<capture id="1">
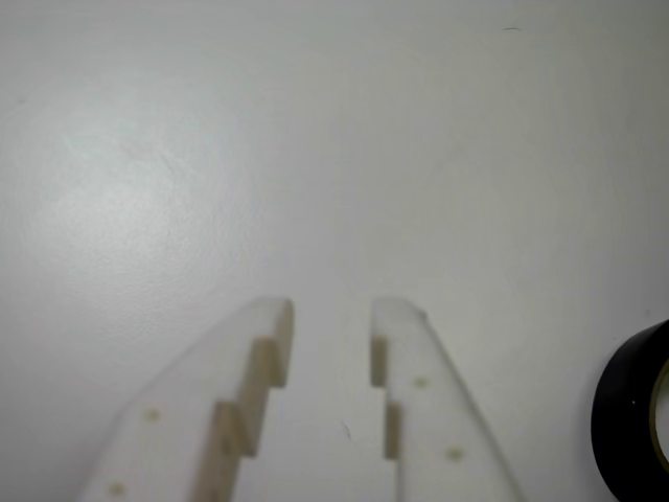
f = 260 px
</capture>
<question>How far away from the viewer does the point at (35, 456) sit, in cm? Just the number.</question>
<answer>21.1</answer>
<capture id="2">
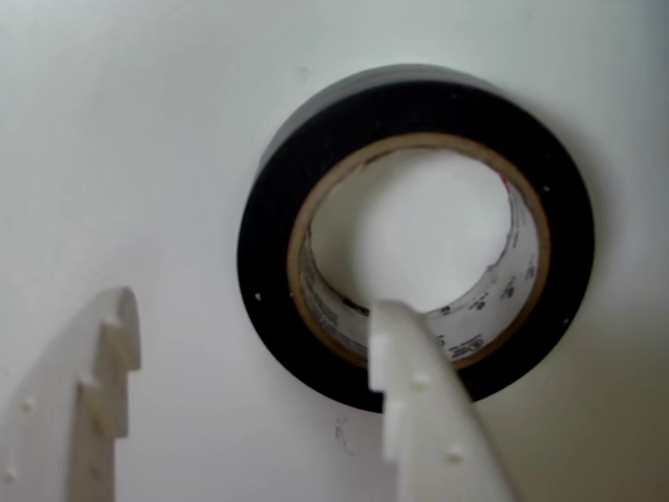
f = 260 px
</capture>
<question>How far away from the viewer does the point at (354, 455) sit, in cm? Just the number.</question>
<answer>16.2</answer>
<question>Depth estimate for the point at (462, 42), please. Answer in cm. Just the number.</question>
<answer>12.5</answer>
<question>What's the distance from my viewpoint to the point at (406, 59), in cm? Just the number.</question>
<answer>12.7</answer>
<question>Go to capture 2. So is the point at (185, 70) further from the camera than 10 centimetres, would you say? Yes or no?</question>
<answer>Yes</answer>
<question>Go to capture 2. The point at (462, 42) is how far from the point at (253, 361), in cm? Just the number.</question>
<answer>20.3</answer>
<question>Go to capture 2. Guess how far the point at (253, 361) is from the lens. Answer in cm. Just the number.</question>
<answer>15.4</answer>
